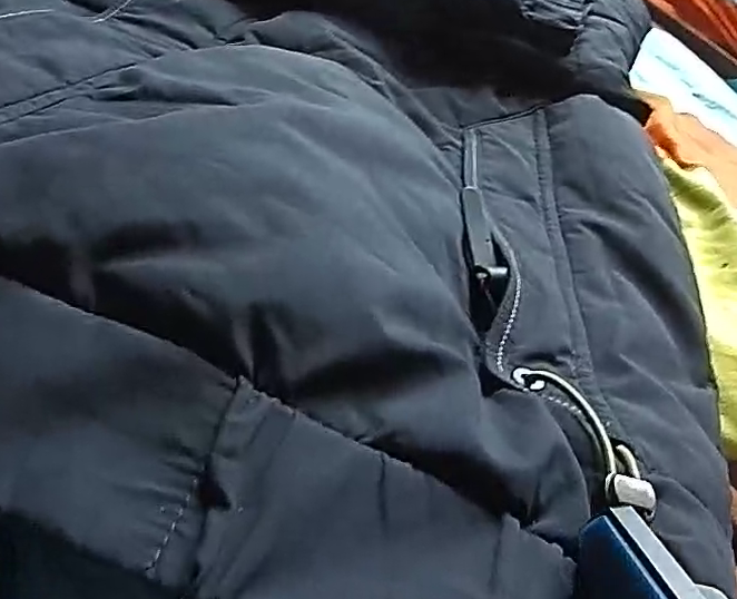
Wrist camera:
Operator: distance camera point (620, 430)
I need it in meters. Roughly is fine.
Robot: 0.16 m.
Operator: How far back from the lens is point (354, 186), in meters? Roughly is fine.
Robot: 0.16 m.
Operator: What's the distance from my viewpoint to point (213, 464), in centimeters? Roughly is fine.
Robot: 10 cm.
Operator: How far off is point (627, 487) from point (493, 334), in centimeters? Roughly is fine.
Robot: 6 cm.
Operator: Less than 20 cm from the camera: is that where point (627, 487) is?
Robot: Yep.
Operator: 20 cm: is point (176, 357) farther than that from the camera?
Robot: Nope.
